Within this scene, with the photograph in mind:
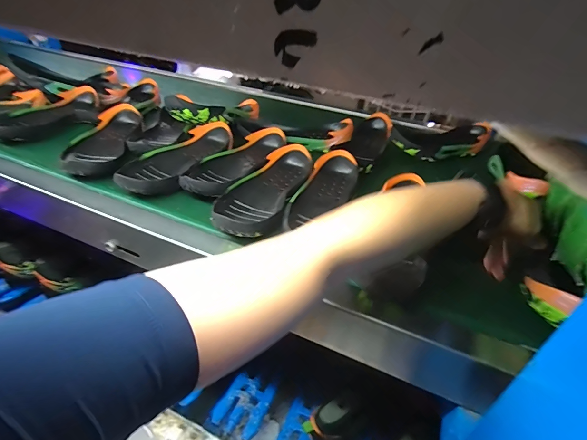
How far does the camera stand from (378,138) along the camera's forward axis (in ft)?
2.446

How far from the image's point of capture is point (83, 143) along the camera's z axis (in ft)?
1.927

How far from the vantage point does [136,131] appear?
0.644 metres

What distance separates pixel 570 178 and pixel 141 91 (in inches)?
36.57

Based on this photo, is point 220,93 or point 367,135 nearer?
point 367,135

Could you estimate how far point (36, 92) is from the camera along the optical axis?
2.325 feet

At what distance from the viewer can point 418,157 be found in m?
0.684

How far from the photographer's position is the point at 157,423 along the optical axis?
591 millimetres

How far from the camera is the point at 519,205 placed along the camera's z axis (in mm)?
336

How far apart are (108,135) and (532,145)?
2.300ft

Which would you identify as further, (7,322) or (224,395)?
(224,395)

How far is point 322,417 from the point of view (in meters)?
0.568

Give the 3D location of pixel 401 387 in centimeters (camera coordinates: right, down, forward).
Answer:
(18.2, 28.4, 56.1)

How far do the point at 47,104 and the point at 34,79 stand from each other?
7.2 cm

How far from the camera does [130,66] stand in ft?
3.607

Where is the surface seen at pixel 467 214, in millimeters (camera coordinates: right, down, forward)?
(170, -5, 324)

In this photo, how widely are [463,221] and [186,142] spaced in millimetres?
494

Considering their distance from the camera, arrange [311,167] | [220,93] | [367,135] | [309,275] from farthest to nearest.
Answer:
1. [220,93]
2. [367,135]
3. [311,167]
4. [309,275]

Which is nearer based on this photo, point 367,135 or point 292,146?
point 292,146

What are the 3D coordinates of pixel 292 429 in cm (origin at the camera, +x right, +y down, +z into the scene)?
(-0.1, 41.1, 65.1)

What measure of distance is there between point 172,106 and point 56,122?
0.256m

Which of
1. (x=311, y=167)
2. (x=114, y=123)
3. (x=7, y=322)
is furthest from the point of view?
(x=114, y=123)

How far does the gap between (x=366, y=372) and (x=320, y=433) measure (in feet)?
0.420
